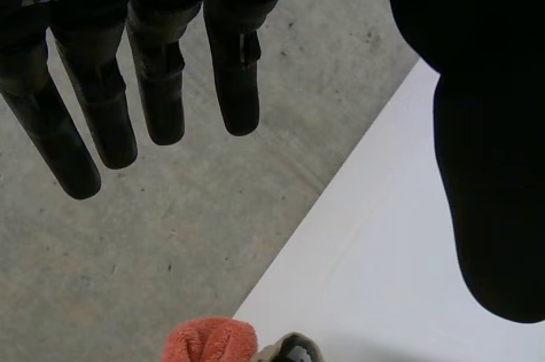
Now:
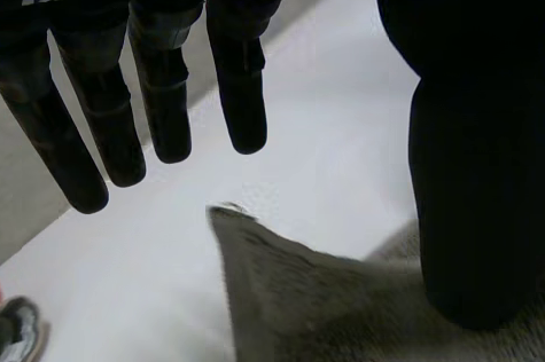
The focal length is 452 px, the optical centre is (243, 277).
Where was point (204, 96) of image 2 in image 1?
[383, 105]
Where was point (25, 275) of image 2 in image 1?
[262, 325]
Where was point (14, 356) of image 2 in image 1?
out of view
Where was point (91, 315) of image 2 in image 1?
[381, 339]
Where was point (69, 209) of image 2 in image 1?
[278, 253]
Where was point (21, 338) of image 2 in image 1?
out of view
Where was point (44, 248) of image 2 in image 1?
[269, 295]
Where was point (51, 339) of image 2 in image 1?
out of view
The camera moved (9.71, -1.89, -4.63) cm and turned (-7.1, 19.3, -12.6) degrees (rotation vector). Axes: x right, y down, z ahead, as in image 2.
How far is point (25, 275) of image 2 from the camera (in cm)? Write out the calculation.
Same point in image 1: (262, 325)
Lens distortion: small
Corrected for the turn = (262, 325) rotated by (7.1, -19.3, 12.6) degrees = (102, 255)
Parallax in x = 102 - 25 = 77 px
Pixels from centre = 102 - 243 = -141 px
Depth = (focal length * move right - pixels from centre * move ahead) / parallax = (452 * 9.71 - (-141) * (-4.63)) / 77 = (4388.92 - 652.83) / 77 = 3736.09 / 77 = 48.5 cm
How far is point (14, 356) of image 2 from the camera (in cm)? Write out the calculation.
Same point in image 1: out of view, so can't triangulate
Estimated depth ≈ 33.9 cm
